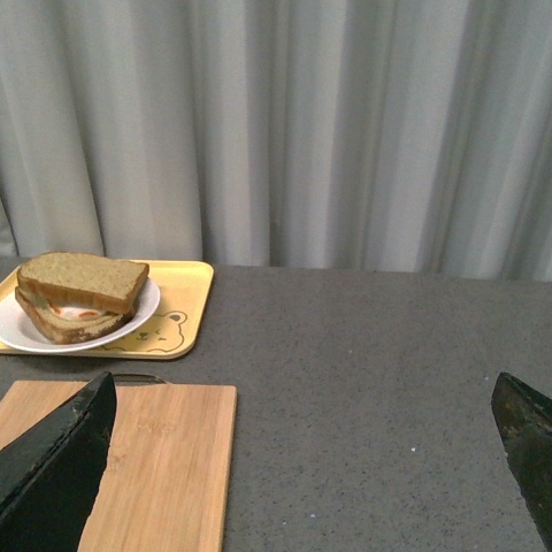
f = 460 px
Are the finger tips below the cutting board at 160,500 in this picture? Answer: No.
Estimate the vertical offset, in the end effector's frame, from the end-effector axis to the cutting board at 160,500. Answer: You'd move 263 mm down.
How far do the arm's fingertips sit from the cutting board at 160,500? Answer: 315 mm in a straight line.
